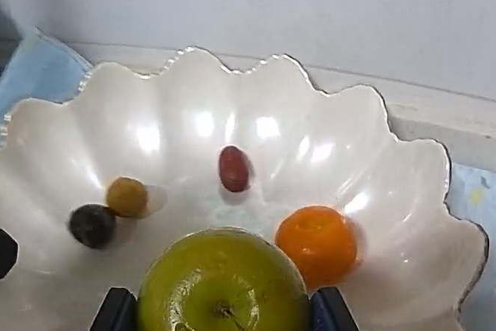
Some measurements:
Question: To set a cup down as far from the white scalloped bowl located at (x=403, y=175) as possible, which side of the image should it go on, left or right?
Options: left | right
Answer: left

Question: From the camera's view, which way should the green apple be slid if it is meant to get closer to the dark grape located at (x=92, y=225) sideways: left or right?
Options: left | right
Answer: left

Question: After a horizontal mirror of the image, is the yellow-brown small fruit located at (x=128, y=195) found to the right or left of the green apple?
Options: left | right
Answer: right

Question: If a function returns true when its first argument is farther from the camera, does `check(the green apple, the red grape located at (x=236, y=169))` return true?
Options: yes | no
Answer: no

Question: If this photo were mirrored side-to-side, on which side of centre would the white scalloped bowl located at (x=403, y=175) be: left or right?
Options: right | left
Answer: left

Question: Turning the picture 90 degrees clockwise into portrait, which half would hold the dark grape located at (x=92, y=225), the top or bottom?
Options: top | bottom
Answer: top

